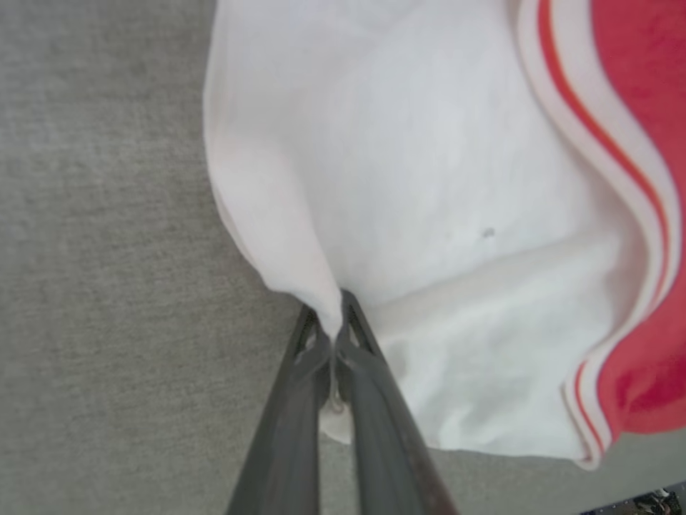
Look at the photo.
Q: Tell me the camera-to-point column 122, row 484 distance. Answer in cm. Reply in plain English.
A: The camera is 9.8 cm from point column 122, row 484.
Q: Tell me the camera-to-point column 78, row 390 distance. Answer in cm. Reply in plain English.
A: The camera is 8.5 cm from point column 78, row 390.
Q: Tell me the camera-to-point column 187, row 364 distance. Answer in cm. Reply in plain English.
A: The camera is 8.8 cm from point column 187, row 364.
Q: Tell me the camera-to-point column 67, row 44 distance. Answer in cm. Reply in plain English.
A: The camera is 6.4 cm from point column 67, row 44.
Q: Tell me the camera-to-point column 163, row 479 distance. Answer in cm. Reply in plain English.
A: The camera is 9.9 cm from point column 163, row 479.
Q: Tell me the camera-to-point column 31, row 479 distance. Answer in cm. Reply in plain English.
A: The camera is 9.3 cm from point column 31, row 479.
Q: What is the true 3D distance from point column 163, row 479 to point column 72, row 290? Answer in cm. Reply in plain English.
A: Looks like 6.1 cm.
